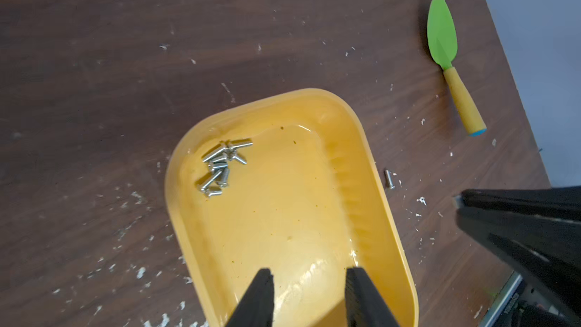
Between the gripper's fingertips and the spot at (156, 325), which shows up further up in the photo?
The gripper's fingertips
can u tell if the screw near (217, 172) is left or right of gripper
Left
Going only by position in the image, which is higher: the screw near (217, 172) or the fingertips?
The screw near (217, 172)
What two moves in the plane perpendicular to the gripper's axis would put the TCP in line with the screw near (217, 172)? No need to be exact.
0.08 meters left; 0.03 meters down
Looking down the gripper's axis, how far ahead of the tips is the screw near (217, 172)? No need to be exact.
0.13 meters
